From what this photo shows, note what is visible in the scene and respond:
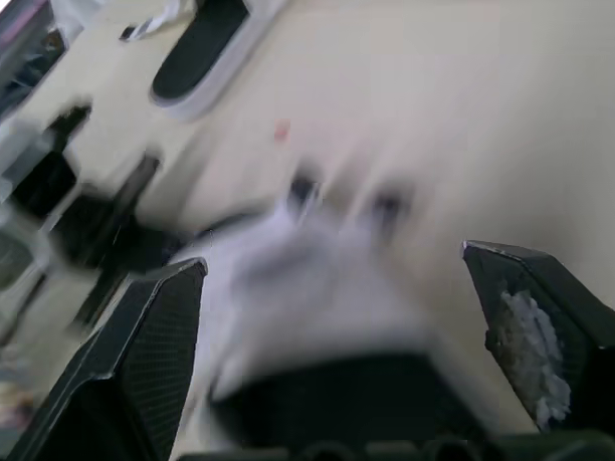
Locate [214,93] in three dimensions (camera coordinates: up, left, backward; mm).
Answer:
(115, 79, -331)

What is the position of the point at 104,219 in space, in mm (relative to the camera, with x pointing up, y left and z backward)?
(7, 124, -236)

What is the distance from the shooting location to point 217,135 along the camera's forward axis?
321 millimetres

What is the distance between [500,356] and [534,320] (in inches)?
0.69

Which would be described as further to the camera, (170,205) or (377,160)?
(170,205)

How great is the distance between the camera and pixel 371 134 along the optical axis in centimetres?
24.2

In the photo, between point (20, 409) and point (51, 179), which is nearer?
point (51, 179)

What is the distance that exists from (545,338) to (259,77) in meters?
0.315

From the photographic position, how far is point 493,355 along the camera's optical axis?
0.088 meters

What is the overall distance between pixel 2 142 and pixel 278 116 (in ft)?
0.559

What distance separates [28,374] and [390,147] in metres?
0.311

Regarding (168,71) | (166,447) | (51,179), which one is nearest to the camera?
(166,447)

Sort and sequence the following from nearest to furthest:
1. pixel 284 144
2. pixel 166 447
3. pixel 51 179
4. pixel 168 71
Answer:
pixel 166 447 < pixel 51 179 < pixel 284 144 < pixel 168 71

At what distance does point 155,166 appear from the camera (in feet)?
0.850

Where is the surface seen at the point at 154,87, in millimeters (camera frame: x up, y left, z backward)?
(135, 146, -371)

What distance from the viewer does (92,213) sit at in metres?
0.236

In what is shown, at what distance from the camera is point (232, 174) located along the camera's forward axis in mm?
287

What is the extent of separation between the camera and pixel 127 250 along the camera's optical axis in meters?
0.246

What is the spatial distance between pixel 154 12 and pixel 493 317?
60.6cm

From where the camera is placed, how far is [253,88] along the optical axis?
329 millimetres

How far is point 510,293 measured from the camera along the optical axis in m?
0.079

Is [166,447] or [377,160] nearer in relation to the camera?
[166,447]

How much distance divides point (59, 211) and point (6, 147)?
0.154 ft
